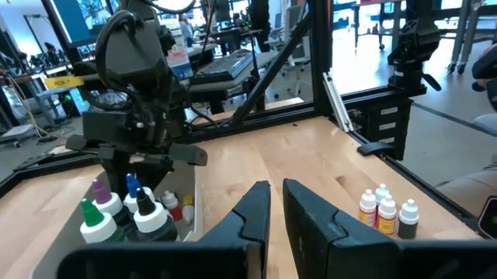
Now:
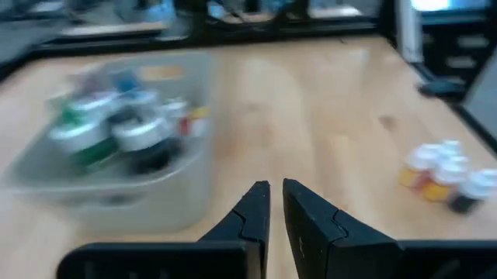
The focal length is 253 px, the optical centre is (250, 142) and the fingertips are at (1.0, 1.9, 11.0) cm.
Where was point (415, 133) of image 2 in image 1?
[362, 184]
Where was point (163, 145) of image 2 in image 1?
[167, 227]
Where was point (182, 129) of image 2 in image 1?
[176, 214]
